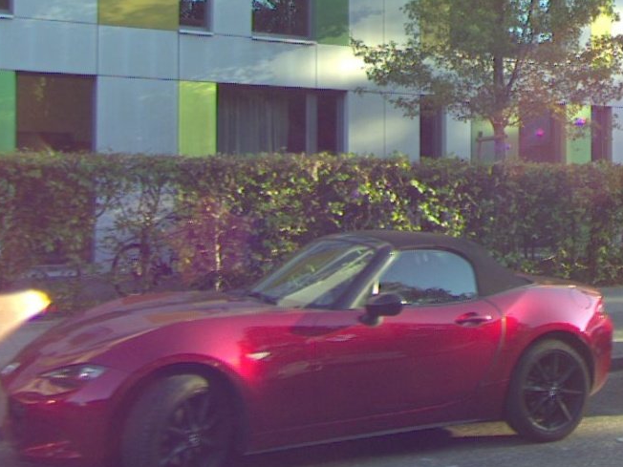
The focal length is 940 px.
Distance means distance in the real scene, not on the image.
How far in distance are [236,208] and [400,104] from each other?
589 cm

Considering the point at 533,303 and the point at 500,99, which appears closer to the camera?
the point at 533,303

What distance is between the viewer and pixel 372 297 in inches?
208

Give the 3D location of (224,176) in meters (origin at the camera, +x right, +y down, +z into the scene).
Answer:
(-1.00, -0.66, 11.28)

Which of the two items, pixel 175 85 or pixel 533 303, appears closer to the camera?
pixel 533 303

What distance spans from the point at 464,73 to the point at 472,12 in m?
1.72

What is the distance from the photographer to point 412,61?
14.3m

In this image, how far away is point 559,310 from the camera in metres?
5.93

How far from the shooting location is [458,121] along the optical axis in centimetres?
1727

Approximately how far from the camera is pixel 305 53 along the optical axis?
16054 mm

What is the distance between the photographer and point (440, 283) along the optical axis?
17.6 ft

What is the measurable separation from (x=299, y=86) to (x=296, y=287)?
37.0 feet

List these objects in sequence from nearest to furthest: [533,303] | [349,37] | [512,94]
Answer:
[533,303] → [512,94] → [349,37]

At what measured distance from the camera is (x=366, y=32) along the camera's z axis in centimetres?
1648

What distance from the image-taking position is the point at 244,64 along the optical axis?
15623 mm

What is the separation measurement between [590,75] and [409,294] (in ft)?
29.5

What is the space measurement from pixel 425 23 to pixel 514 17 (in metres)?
2.88

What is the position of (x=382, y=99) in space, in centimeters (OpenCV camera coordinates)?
(129, -229, 1666)

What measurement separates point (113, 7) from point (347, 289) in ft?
35.1

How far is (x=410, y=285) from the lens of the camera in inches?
212

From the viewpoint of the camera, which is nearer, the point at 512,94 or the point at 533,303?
the point at 533,303

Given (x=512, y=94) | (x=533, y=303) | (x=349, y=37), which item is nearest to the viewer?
(x=533, y=303)

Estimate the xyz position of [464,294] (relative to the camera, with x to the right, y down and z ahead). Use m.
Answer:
(0.92, 0.35, 5.52)
